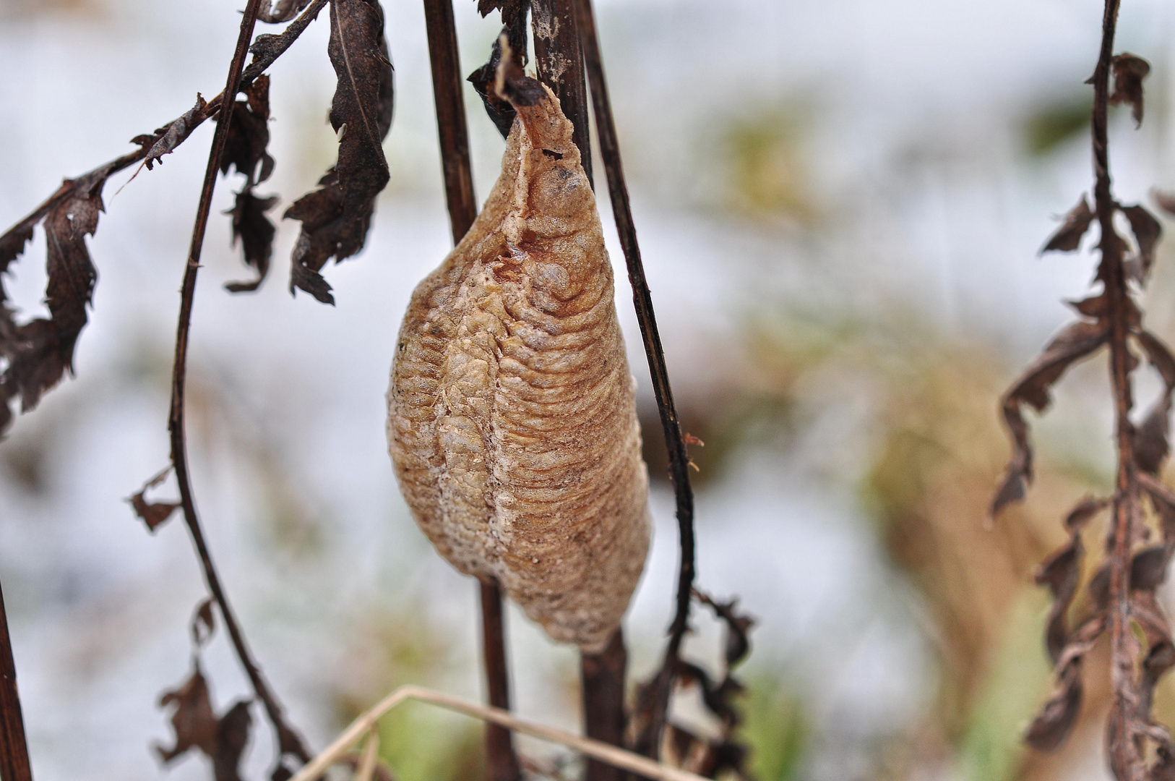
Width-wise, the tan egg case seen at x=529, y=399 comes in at 0.6 in.
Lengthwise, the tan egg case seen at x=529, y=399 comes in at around 1.3 in.
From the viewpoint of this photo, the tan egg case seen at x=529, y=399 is 3.1 in away.
